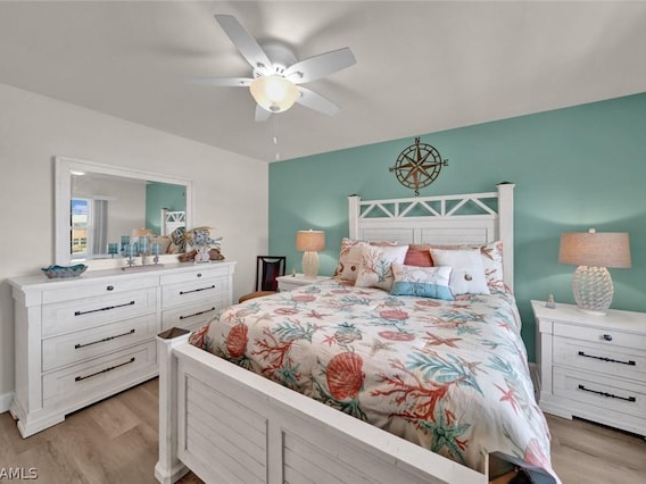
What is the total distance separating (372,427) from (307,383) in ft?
1.07

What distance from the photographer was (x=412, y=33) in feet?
4.91

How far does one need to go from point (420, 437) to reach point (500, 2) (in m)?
1.89

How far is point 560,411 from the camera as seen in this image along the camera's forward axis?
6.49 ft

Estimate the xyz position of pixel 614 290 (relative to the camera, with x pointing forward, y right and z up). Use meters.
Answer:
(2.21, 2.35, -0.39)

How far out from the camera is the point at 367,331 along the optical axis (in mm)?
1283

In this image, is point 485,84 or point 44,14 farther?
point 485,84

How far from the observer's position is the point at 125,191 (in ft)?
8.77

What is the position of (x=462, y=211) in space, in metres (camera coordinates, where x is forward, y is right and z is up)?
(2.83, 1.44, 0.31)

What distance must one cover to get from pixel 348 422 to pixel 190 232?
2.88 m

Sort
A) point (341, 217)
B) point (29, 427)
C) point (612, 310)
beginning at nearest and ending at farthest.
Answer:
1. point (29, 427)
2. point (612, 310)
3. point (341, 217)

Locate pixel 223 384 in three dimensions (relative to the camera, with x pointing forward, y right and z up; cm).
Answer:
(125, -46, -66)

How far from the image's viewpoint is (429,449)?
834 millimetres

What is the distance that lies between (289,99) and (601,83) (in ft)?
7.40

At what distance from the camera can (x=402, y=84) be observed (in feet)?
6.58

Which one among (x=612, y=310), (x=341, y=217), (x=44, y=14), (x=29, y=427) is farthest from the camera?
(x=341, y=217)

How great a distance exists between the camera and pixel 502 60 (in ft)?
5.68

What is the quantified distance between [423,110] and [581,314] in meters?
2.03

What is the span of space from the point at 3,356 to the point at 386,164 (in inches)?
150

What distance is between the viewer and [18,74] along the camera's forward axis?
1.86 m

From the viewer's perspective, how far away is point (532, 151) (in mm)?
2496

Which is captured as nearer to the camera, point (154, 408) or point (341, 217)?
point (154, 408)

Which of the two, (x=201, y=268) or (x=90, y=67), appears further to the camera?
(x=201, y=268)
